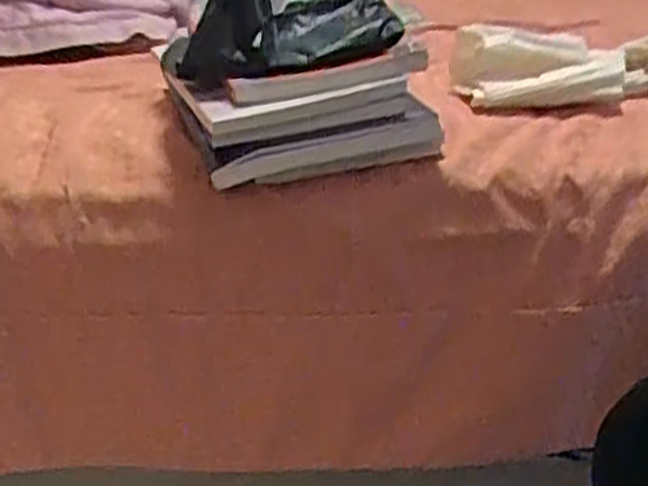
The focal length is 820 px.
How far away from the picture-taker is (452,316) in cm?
61.8

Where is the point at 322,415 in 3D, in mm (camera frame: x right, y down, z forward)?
(-1, 138, 654)

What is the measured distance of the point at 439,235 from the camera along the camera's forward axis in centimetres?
60.8

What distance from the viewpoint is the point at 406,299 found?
61.8 cm

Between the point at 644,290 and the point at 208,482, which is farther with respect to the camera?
the point at 208,482

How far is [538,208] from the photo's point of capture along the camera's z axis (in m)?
0.600

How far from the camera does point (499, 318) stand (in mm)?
608

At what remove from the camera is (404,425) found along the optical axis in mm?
658

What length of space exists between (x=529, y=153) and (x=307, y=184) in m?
0.168

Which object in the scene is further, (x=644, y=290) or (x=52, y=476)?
(x=52, y=476)

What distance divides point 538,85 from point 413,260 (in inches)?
7.66

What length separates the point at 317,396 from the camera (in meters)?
0.646

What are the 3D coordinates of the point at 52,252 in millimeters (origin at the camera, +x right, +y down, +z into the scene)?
(-202, 7, 601)

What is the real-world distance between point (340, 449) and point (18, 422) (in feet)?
0.890

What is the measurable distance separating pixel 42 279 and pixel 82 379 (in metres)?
0.105

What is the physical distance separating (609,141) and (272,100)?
0.260 metres

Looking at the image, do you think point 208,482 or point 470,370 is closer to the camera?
point 470,370

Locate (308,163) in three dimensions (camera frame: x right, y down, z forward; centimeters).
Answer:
(-1.1, -5.7, 58.9)

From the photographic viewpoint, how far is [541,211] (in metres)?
0.599

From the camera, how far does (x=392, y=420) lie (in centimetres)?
66.0

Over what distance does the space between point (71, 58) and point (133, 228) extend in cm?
49.1
